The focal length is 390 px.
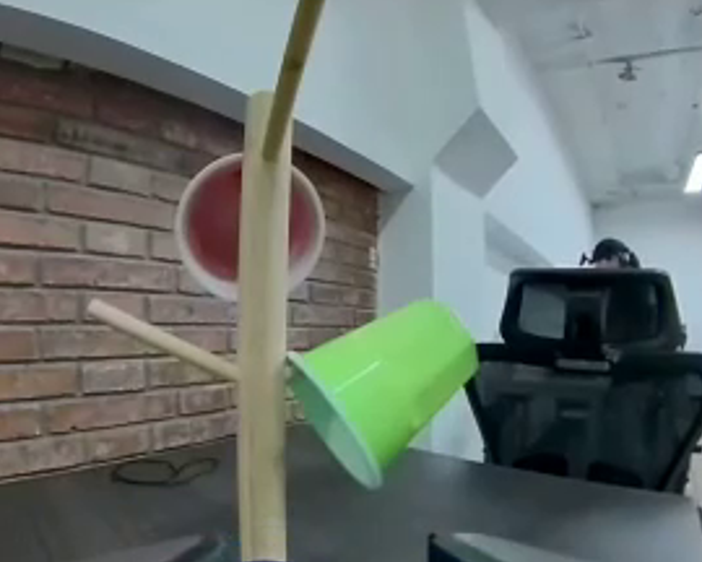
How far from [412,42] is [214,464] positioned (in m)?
1.345

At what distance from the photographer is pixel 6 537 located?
0.290 metres

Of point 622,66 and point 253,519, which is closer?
point 253,519

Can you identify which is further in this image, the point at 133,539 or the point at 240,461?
the point at 133,539

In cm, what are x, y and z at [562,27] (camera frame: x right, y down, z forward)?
(150.8, -185.2, 246.1)

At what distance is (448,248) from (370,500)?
86.6 centimetres

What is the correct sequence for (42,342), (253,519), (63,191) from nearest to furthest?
1. (253,519)
2. (42,342)
3. (63,191)

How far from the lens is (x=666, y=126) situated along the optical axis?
3.469 meters

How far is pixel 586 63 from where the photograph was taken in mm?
2804

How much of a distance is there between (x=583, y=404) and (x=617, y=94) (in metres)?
3.708

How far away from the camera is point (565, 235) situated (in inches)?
126.30

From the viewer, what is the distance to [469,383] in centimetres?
84.2

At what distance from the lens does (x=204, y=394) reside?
0.733 m

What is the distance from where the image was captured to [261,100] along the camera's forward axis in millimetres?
164

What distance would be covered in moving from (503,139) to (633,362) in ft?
2.889

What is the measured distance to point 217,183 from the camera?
7.12 inches

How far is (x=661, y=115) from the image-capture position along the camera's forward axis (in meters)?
3.313

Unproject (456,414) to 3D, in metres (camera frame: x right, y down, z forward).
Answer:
(0.331, 0.409, 1.149)

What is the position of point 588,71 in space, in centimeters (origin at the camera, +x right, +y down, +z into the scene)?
(196.2, -178.5, 288.7)

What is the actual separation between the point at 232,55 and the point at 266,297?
71.2 centimetres

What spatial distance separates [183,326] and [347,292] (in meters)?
0.515

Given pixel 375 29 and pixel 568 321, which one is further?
pixel 375 29

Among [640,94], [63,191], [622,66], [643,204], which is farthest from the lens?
[643,204]
